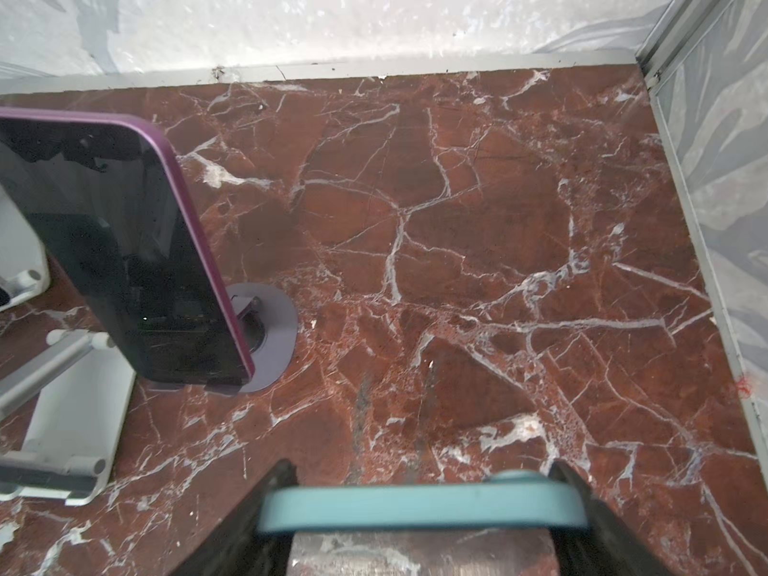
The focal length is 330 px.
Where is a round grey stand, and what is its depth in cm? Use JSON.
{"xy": [277, 313], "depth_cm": 27.2}
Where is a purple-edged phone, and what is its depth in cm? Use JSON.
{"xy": [88, 173], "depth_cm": 12.7}
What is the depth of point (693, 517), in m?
0.24
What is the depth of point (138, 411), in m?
0.25
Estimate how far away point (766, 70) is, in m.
0.28
